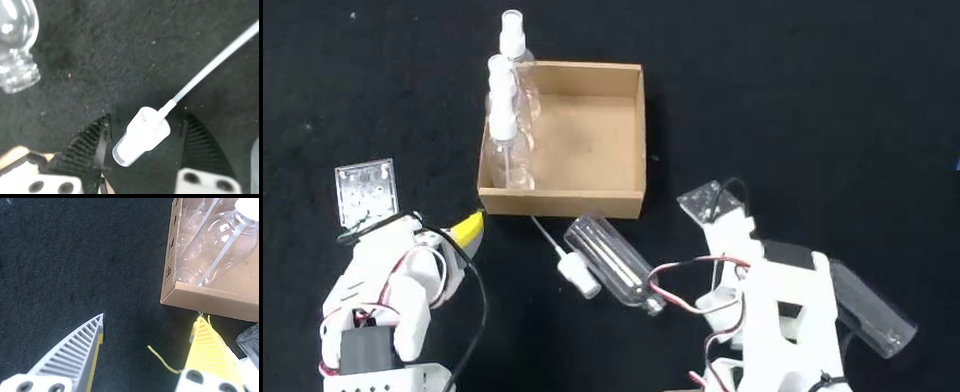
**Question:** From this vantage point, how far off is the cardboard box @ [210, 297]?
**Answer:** ~16 centimeters

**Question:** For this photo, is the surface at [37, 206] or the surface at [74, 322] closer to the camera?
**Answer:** the surface at [74, 322]

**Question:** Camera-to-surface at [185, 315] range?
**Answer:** ~20 centimeters

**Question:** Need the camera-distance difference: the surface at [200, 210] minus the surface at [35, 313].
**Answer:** ~6 centimeters

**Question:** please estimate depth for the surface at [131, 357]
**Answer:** ~18 centimeters

